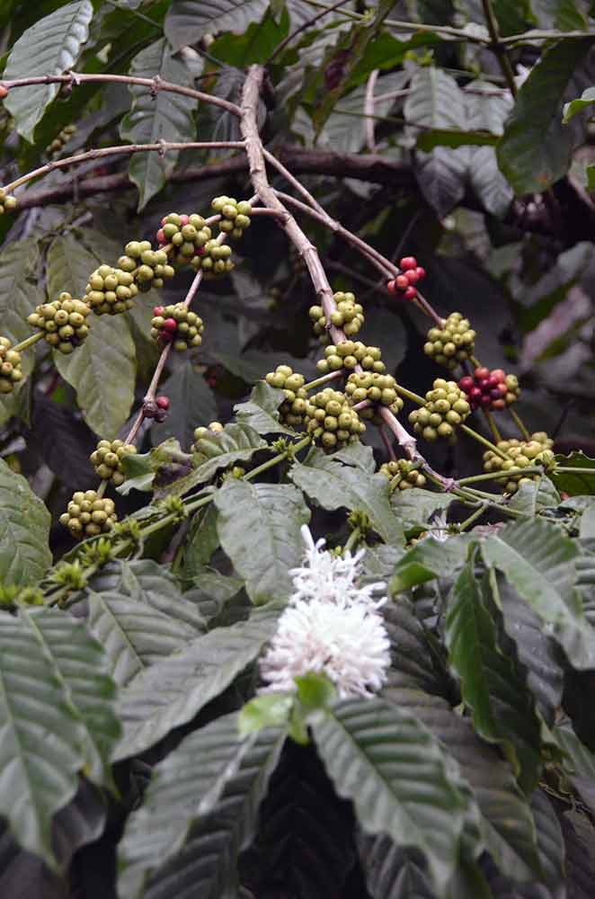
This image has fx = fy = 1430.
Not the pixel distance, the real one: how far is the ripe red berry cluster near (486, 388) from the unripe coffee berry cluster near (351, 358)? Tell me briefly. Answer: They're about 20.4 cm apart.
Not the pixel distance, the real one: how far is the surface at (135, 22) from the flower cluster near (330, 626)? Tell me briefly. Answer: They're about 67.8 cm apart.
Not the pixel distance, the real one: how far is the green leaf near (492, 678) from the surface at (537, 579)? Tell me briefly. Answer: They're about 6.2 cm apart.
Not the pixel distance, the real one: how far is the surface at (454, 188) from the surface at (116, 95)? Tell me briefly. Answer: They're about 32.9 cm apart.
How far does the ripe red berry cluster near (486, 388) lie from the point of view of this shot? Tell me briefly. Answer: I'd say 114.4 cm.
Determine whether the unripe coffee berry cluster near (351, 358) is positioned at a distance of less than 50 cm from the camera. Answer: nope
